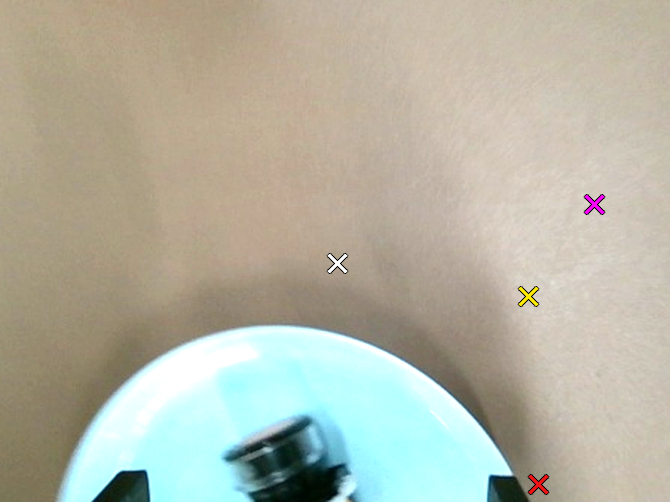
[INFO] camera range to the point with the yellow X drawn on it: 210 mm
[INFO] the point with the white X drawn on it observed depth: 226 mm
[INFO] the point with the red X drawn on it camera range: 205 mm
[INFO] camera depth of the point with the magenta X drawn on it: 207 mm
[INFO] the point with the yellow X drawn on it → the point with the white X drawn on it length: 73 mm
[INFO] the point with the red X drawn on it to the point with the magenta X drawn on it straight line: 106 mm
